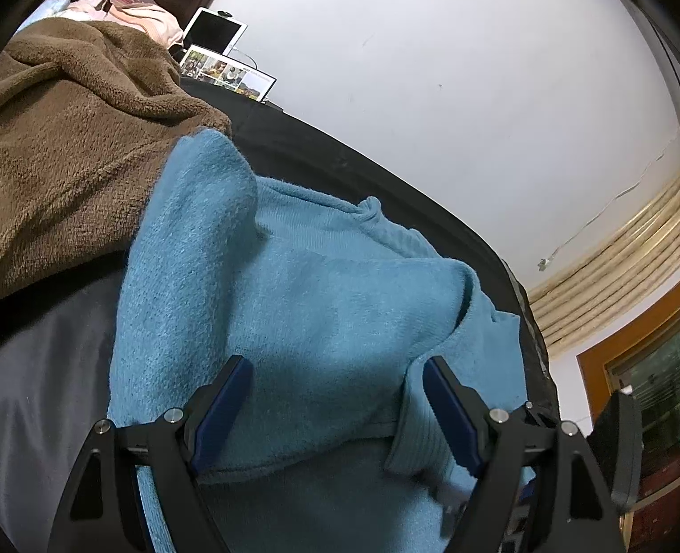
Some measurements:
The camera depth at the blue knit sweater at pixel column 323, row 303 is 16.1cm.
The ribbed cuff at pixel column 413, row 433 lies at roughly 14.5cm from the camera.
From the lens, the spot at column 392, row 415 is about 15.6cm away.
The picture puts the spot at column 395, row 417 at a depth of 15.6cm.
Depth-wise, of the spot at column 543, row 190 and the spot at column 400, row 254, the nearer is the spot at column 400, row 254.
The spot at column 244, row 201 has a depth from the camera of 12.9cm.
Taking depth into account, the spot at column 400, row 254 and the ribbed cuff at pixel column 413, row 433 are 18.0cm apart.
